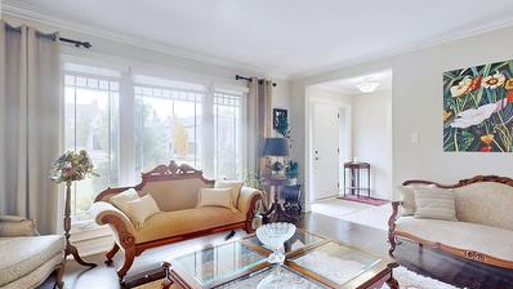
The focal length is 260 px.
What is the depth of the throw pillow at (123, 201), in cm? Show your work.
Endpoints: (134, 188), (116, 207)
True span: about 27.5 cm
Apparent span = sqrt((134 - 116)^2 + (207 - 188)^2) = 26 px
Depth = focal length * true span / apparent span = 260 * 27.5 / 26 = 275.0 cm
